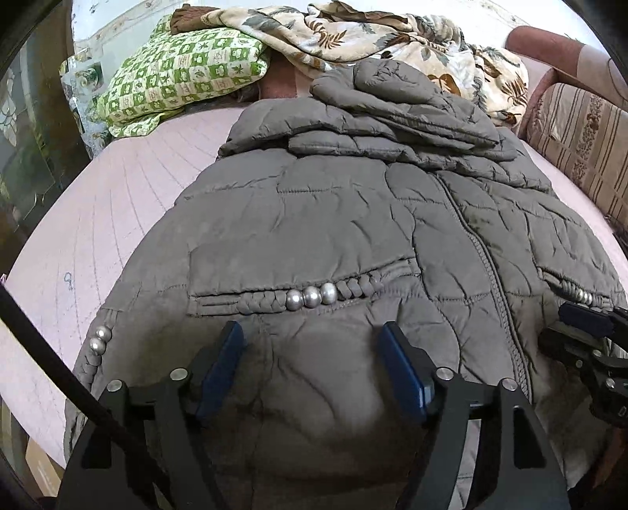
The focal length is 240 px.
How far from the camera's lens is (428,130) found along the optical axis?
0.695 feet

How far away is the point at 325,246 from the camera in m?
0.144

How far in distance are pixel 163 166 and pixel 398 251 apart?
36.8 cm

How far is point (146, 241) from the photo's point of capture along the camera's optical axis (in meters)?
0.151

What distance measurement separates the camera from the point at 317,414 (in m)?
0.085

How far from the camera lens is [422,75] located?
10.80 inches

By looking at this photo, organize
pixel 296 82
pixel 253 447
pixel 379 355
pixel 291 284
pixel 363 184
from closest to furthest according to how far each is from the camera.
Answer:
pixel 253 447, pixel 379 355, pixel 291 284, pixel 363 184, pixel 296 82

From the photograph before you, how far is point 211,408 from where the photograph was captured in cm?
6.3

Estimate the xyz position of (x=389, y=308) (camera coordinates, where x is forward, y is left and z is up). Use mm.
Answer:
(116, -39, -24)

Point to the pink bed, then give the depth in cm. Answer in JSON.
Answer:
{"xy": [117, 219], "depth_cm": 22.5}

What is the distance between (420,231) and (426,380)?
11.0cm

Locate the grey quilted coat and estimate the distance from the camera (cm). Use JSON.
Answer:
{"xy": [314, 235], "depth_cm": 15.1}

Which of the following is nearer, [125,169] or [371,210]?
[371,210]

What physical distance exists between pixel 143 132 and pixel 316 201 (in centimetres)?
57.7

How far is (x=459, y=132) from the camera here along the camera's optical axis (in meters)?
0.206

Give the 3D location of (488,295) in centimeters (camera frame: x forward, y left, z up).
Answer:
(11.6, -10.6, -2.1)

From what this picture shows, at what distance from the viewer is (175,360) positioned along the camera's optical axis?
3.82 inches

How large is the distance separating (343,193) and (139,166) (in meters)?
0.388

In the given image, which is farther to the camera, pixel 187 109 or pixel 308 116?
pixel 187 109
